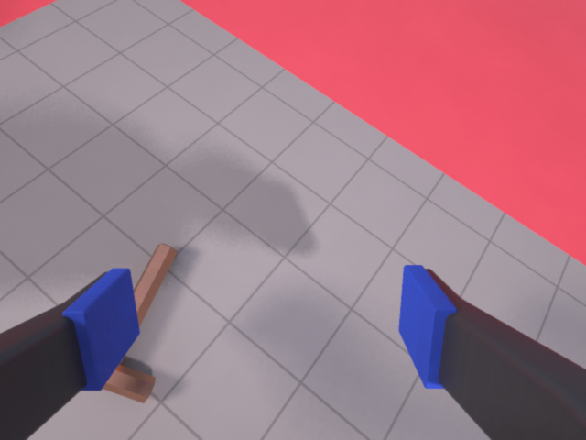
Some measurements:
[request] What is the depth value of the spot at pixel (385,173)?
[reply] 20.6 cm, roughly.
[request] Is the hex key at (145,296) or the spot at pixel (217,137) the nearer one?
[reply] The hex key at (145,296), it seems.
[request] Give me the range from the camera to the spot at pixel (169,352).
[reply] Around 15.1 cm.
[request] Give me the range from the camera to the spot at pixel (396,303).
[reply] Approximately 17.3 cm.
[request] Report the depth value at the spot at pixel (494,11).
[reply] About 29.6 cm.
